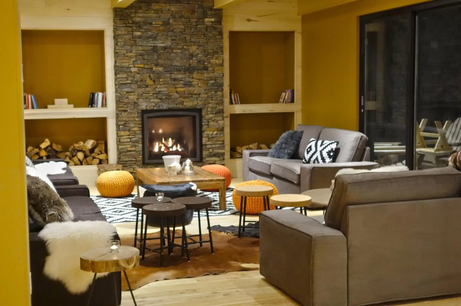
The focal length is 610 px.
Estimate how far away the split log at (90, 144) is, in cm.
888.3
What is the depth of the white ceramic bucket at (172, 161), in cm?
725.8
